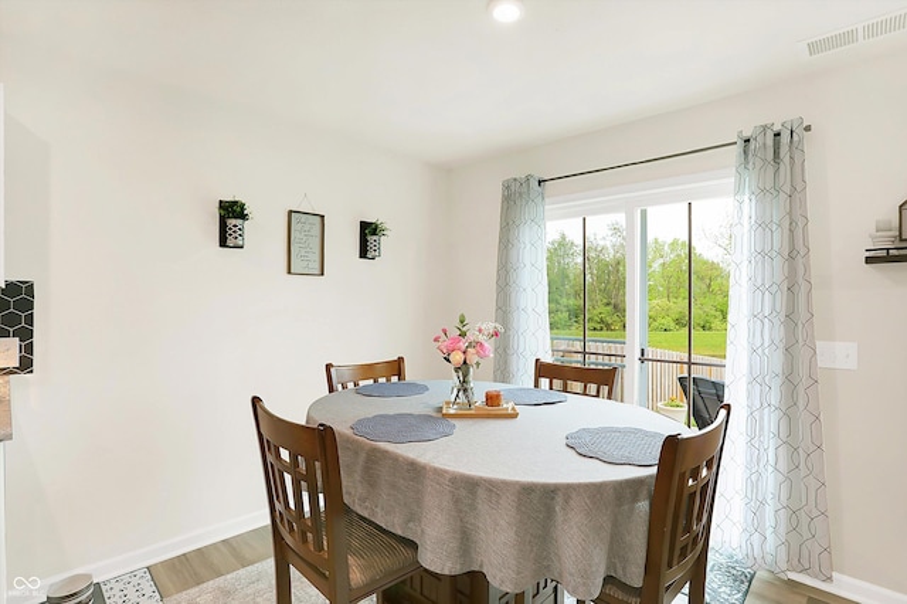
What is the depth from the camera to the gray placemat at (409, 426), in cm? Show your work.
Edges: (350, 427), (455, 427)
Physical size across the view ~ 38.6 cm
Size in pixels = 455 - 350 = 105 px
Focal length ~ 490 px
Depth = focal length * physical size / size in pixels = 490 * 38.6 / 105 = 180.1 cm
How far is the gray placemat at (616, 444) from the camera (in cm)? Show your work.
Edges: (564, 442), (661, 448)
Physical size across the view ~ 31.6 cm
Size in pixels = sqrt((661 - 564)**2 + (448 - 442)**2) = 97 px
Depth = focal length * physical size / size in pixels = 490 * 31.6 / 97 = 159.6 cm
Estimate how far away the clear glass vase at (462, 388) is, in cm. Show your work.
Edges: (462, 363), (464, 409)
Physical size across the view ~ 19.3 cm
Size in pixels = sqrt((464 - 462)**2 + (409 - 363)**2) = 46 px
Depth = focal length * physical size / size in pixels = 490 * 19.3 / 46 = 205.6 cm
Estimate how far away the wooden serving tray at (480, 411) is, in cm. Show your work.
Edges: (441, 409), (518, 411)
Physical size across the view ~ 31.5 cm
Size in pixels = sqrt((518 - 441)**2 + (411 - 409)**2) = 77 px
Depth = focal length * physical size / size in pixels = 490 * 31.5 / 77 = 200.5 cm
